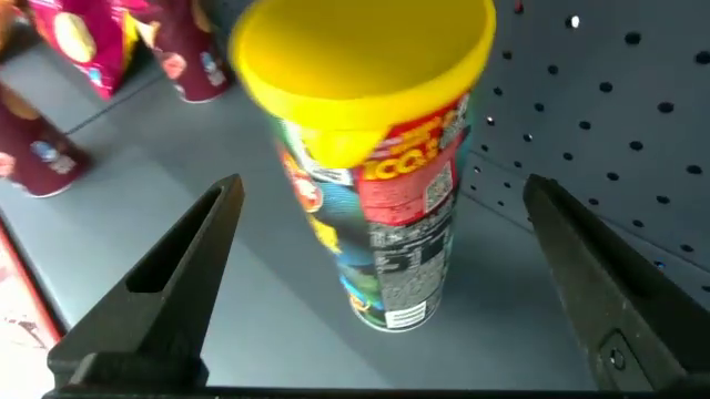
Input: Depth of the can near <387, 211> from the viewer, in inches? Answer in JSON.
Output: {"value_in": 4.7}
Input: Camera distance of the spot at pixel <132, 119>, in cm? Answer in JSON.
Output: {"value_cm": 43.9}
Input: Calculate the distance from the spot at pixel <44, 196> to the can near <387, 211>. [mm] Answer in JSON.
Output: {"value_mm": 412}
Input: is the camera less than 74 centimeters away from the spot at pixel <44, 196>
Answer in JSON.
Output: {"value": true}
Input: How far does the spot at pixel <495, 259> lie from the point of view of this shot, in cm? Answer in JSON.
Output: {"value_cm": 28.0}
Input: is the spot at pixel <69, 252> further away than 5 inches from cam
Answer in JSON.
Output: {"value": true}
